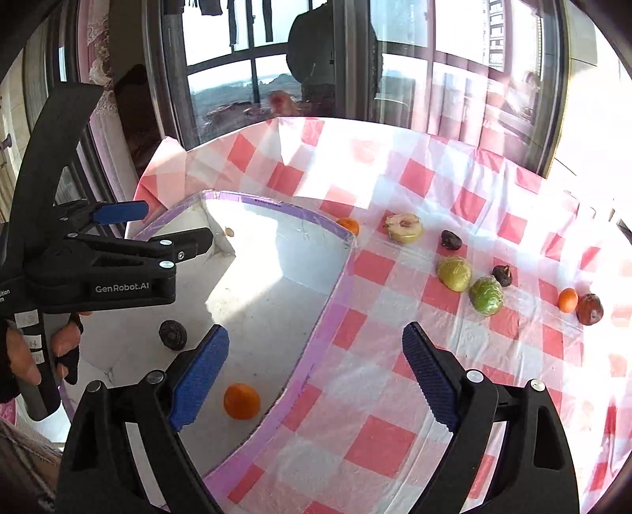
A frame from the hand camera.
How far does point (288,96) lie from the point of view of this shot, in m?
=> 0.698 meters
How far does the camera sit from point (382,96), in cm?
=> 42.1 centimeters
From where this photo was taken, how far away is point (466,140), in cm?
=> 52.4 centimeters
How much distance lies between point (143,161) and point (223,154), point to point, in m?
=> 1.783 meters
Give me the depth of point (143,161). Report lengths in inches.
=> 57.5 inches
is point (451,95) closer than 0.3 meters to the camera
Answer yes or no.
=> no
